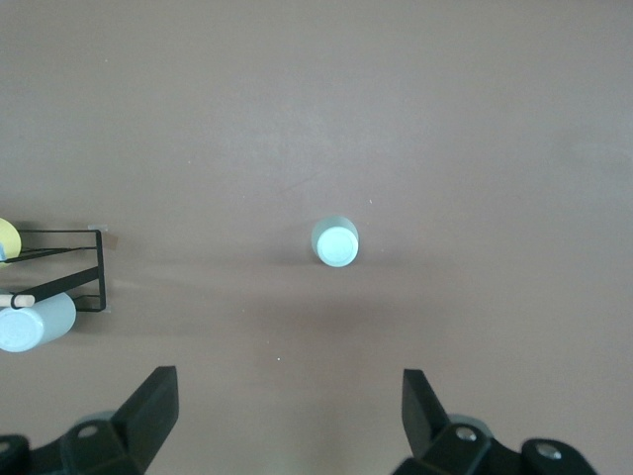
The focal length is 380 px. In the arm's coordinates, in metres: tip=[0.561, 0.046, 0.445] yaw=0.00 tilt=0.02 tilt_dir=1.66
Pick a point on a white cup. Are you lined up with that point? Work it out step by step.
White cup: at (36, 326)
Going straight down, the gripper lands at: (309, 248)
Gap right in the image ≈ -0.329 m
Gap up in the image ≈ -0.070 m
Image right, in the arm's axes = (cos(yaw), sin(yaw)) = (cos(0.00), sin(0.00)) = (1.000, 0.000)
Image up, in the arm's axes = (-sin(yaw), cos(yaw)) = (0.000, 1.000)
Move = gap right × image right + gap up × image up = -0.329 × (1.000, 0.000) + (-0.070) × (0.000, 1.000) = (-0.329, -0.070) m
New position = tip + move = (0.561, 0.046) + (-0.329, -0.070) = (0.232, -0.024) m
Distance to move = √((-0.329)² + (-0.070)²) = 0.336 m
Lined up (within 0.02 m)? 0.336 ≥ 0.02, so no
